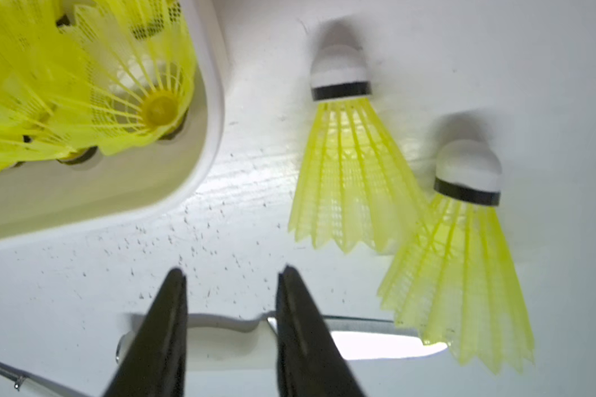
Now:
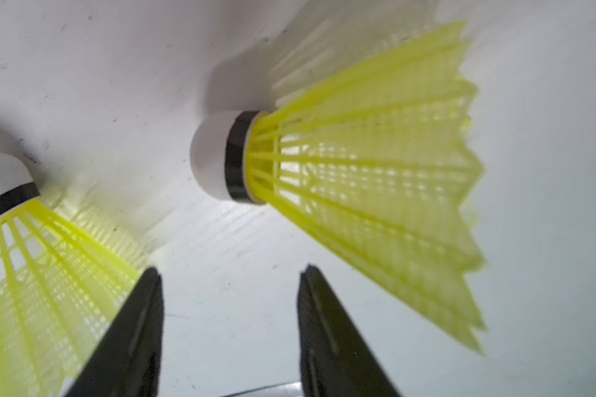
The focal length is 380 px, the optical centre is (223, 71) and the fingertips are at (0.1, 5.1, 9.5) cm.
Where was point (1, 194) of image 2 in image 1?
[347, 83]
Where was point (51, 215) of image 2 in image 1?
[375, 118]
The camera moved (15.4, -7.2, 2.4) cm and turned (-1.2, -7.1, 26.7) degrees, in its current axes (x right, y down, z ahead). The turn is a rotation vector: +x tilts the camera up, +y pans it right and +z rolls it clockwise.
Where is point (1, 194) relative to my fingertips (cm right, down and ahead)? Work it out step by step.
Same point in image 1: (347, 83)
Lens distortion: small
Without the rotation = (347, 83) rotated by (1.2, 7.1, -26.7) degrees = (390, 5)
Disparity in x = 390 - 1 = 389 px
Pixels from centre = 390 - 223 = 167 px
Depth = (focal length * move right - pixels from centre * move ahead) / disparity = (380 * 15.4 - 167 * 2.4) / 389 = (5852 - 400.8) / 389 = 5451.2 / 389 = 14.0 cm
Right of the camera: about -8.2 cm
Down from the camera: about 4.3 cm
From the fingertips = (right, down, depth) - fingertips = (-8.2, 4.3, 14.0) - (0.1, 5.1, 9.5) = (-8.3, -0.8, 4.5) cm
Would closing now pinch that exact spot? no
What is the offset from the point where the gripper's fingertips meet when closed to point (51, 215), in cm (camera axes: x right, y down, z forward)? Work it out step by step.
Same point in image 1: (375, 118)
Lens distortion: small
Without the rotation = (375, 118) rotated by (1.2, 7.1, -26.7) degrees = (435, 24)
Disparity in x = 435 - 51 = 384 px
Pixels from centre = 435 - 223 = 212 px
Depth = (focal length * move right - pixels from centre * move ahead) / disparity = (380 * 15.4 - 212 * 2.4) / 384 = (5852 - 508.8) / 384 = 5343.2 / 384 = 13.9 cm
Right of the camera: about -6.3 cm
Down from the camera: about 4.9 cm
From the fingertips = (right, down, depth) - fingertips = (-6.3, 4.9, 13.9) - (0.1, 5.1, 9.5) = (-6.4, -0.2, 4.4) cm
Would closing now pinch that exact spot? no
